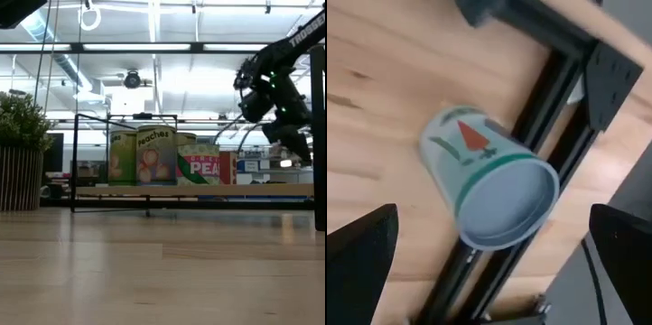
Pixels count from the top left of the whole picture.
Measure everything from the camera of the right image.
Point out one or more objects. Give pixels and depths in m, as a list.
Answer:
- green-labelled can [487, 176]: 0.148 m

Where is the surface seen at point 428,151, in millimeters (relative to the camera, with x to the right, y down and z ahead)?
(-42, -8, 198)

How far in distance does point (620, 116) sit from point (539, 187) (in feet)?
0.549

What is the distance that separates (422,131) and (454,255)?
0.459 ft

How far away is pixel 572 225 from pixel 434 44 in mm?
259

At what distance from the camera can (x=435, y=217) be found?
259 millimetres

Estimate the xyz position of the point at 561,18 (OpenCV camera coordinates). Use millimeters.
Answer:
(48, -95, 197)

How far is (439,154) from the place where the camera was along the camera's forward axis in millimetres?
184

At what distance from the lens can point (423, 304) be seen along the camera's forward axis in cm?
31.3

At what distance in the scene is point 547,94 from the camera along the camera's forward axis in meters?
0.222

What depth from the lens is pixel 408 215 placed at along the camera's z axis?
0.245 m

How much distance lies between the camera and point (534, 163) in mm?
159

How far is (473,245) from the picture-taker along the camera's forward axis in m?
0.166

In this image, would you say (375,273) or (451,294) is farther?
(451,294)

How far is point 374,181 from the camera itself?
215 millimetres

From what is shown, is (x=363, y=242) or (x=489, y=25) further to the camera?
(x=489, y=25)

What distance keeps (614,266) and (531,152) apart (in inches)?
3.08

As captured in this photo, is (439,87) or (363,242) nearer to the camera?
(363,242)
